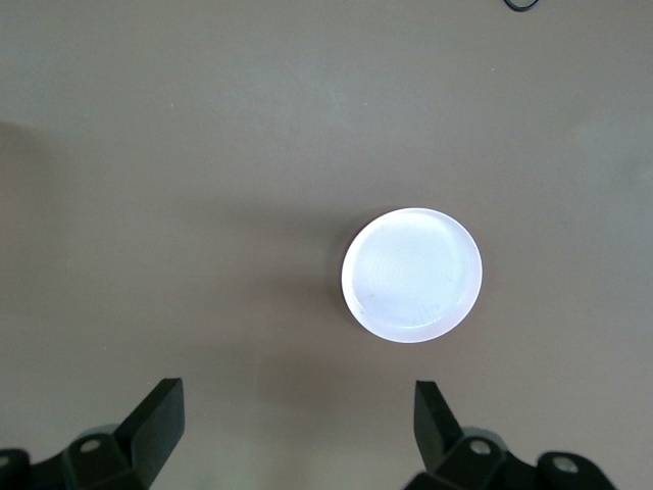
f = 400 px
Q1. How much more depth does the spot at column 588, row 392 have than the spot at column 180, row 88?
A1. About 96 mm.

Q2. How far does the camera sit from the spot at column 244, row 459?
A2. The camera is 609 mm from the spot at column 244, row 459.

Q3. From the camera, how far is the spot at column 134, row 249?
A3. I'd say 535 mm.

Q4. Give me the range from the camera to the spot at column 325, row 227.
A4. Estimated at 530 mm.

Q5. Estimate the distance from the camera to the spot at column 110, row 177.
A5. It's roughly 514 mm from the lens.

